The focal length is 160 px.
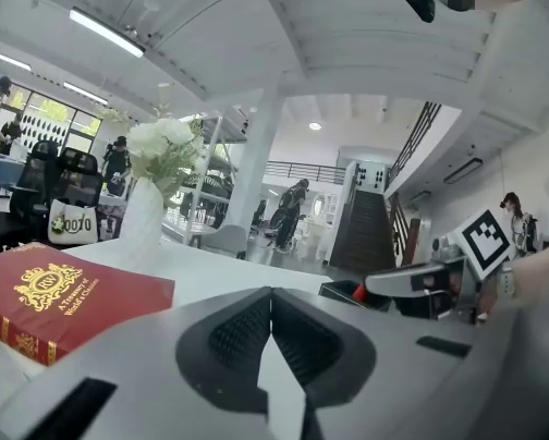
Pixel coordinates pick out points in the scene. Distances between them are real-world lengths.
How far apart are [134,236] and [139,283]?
0.08 m

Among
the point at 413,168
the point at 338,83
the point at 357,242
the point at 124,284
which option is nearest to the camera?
the point at 124,284

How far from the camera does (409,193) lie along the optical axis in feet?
15.30

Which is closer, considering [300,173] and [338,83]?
[338,83]

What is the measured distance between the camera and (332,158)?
7.06m

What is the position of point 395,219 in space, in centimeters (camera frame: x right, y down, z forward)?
(340.2, 2.3, 406.3)

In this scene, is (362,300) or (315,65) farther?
(315,65)

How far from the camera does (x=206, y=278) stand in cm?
39.7

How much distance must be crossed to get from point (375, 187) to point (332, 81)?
7.23m

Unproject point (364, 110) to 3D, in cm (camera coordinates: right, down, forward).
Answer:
(389.5, -461.5, 572.3)

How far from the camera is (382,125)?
604.6cm

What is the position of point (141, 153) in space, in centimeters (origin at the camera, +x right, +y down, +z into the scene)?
(-21.5, -10.6, 20.8)

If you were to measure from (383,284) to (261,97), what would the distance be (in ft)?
7.77

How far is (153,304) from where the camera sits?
16.7cm

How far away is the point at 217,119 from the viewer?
1.53 m

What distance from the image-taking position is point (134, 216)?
216 millimetres

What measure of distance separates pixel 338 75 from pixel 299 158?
6.14m

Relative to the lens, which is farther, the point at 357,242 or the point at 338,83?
the point at 357,242

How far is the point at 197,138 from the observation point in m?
0.25

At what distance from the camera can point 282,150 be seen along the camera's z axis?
302.04 inches

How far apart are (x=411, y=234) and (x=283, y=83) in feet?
10.73

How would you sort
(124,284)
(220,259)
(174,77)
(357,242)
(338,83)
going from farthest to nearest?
(357,242)
(174,77)
(338,83)
(220,259)
(124,284)

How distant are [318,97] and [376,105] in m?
2.37
